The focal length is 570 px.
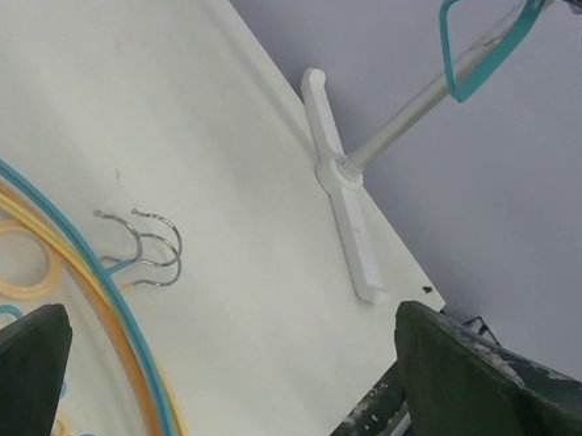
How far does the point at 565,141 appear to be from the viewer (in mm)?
706

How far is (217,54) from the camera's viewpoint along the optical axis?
73.9cm

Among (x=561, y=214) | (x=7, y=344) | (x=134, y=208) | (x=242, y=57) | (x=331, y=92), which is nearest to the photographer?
(x=7, y=344)

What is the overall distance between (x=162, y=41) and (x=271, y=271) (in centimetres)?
31.2

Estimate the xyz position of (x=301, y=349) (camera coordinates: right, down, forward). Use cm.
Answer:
(0.9, 13.0, 55.7)

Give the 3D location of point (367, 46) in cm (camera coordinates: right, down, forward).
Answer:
(10.2, -23.4, 80.0)

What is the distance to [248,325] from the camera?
528mm

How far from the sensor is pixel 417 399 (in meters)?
0.132

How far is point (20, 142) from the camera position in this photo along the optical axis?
46.7cm

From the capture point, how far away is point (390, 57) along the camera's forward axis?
2.586ft

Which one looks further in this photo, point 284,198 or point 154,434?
point 284,198

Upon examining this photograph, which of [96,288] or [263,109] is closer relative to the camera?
[96,288]

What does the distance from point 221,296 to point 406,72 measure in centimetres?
42.9

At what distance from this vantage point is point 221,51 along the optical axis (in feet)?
2.462

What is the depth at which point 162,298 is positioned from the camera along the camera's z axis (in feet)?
1.571

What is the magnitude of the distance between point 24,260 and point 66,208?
66 millimetres

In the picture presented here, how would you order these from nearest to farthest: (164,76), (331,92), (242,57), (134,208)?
(134,208)
(164,76)
(242,57)
(331,92)

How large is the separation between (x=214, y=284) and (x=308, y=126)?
335mm

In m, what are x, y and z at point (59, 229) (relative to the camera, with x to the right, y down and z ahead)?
(-0.176, 0.008, 0.417)

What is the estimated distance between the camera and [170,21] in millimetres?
711

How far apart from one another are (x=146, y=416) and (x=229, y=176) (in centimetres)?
29.3

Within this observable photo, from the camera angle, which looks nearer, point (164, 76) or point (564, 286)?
point (164, 76)

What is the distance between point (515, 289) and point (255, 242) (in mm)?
390
